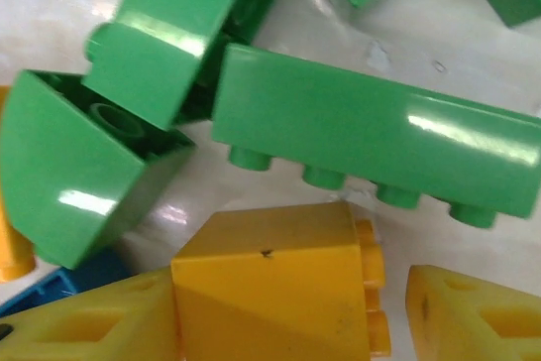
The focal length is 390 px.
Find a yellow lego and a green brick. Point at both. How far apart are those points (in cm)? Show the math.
Yellow lego: pixel (276, 286), depth ≈ 7.6 cm
Green brick: pixel (418, 142), depth ≈ 7.1 cm
Gap in the image plane ≈ 3.8 cm
Depth gap = 7.6 − 7.1 = 0.5 cm
Straight-line distance = √(gap in the image plane² + depth gap²) = √(3.8² + 0.5²) = 3.8 cm
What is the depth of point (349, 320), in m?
0.076
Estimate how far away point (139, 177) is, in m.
0.079
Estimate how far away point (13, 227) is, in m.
0.083
